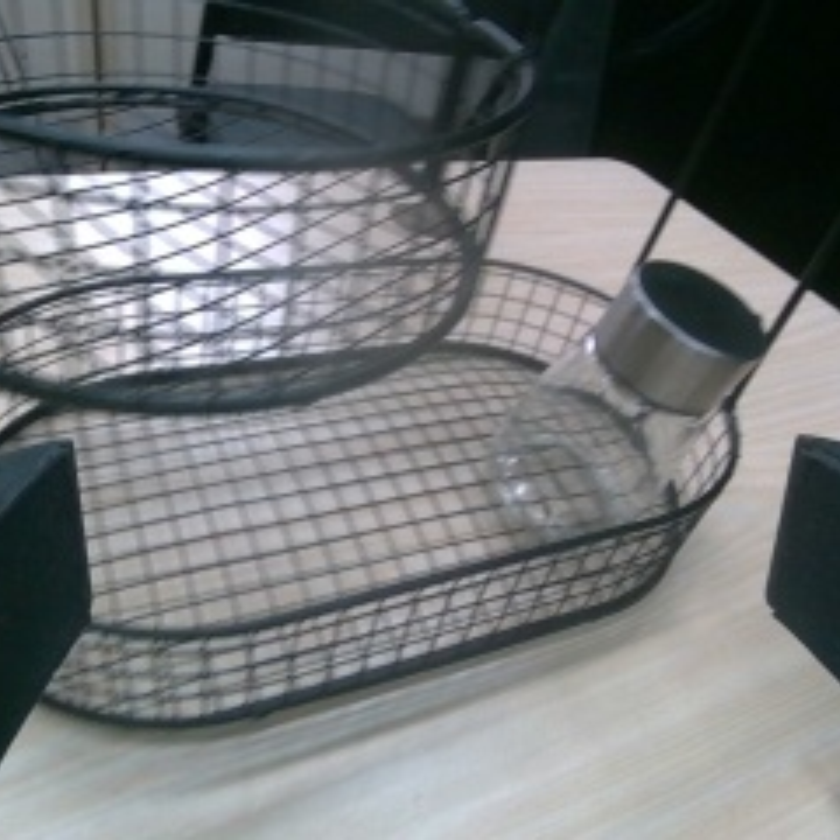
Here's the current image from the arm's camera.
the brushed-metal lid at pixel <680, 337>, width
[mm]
47 millimetres

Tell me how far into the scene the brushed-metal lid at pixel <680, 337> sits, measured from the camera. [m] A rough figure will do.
0.24 metres

